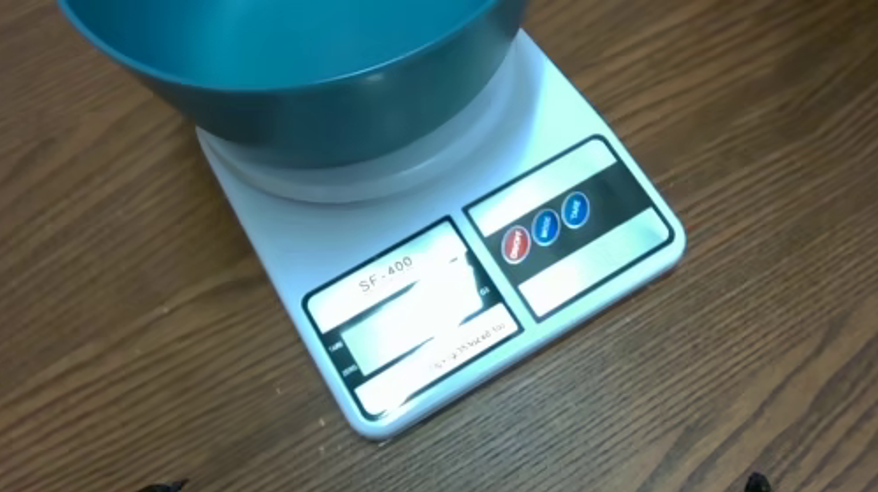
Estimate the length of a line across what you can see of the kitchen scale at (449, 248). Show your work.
Real size ≈ 15.0 cm
Edges: (278, 291), (601, 118)
Size in the image = √((601 − 278)² + (291 − 118)²) = 366 px
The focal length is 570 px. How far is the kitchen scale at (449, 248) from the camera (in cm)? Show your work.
Distance from the camera = focal length × real size ÷ size in the image = 570 × 15.0 ÷ 366 = 23.4 cm
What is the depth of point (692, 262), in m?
0.24
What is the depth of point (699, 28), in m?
0.28
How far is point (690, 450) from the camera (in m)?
0.21
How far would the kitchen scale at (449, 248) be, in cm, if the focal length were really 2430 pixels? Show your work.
Distance from the camera = focal length × real size ÷ size in the image = 2430 × 15.0 ÷ 366 = 99.6 cm
